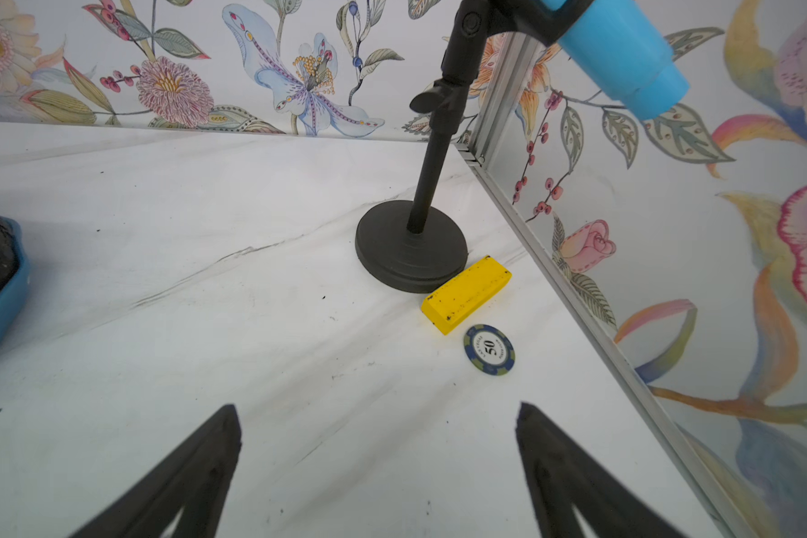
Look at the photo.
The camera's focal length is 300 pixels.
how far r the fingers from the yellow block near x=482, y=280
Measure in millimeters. Approx. 205 millimeters.
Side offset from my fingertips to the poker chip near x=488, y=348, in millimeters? 88 millimeters to the right.
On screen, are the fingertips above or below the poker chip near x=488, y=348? Below.
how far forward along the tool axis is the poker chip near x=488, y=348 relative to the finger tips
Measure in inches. Approx. 4.9 inches.
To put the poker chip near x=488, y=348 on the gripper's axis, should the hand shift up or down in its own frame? Down.
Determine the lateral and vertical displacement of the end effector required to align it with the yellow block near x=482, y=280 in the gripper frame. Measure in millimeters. 93 millimeters to the right / 54 millimeters down.
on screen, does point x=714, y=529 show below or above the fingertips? Below.
